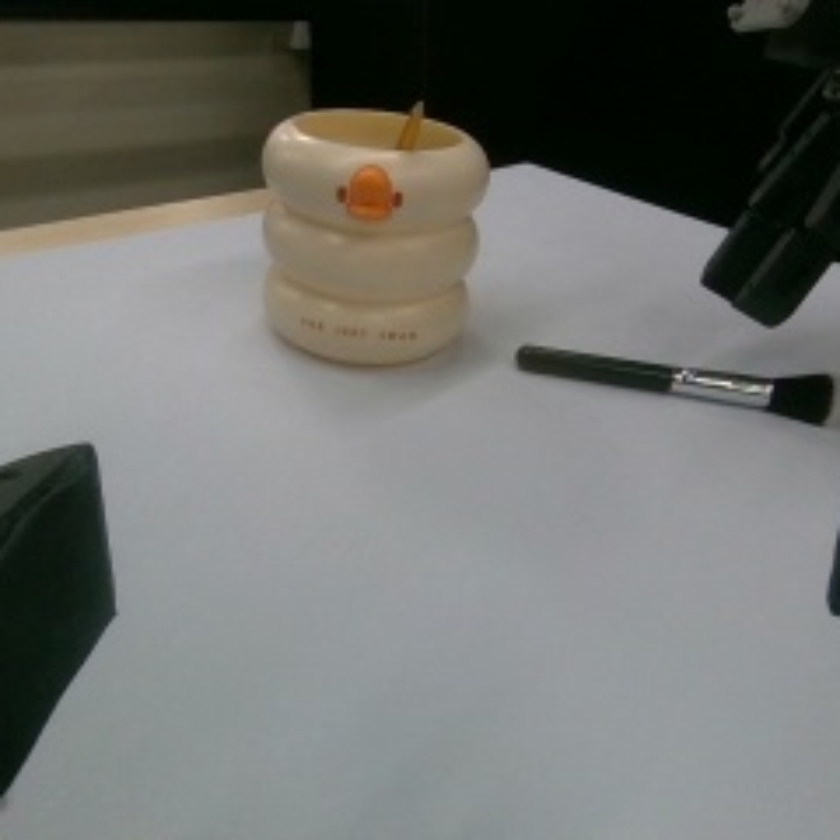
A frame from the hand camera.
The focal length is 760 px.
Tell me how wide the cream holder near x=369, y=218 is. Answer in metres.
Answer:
0.098 metres
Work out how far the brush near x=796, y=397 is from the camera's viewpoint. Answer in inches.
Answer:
13.7 inches
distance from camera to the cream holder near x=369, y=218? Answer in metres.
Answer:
0.311 metres
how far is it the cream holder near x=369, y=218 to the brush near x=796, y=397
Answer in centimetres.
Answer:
21.2 centimetres
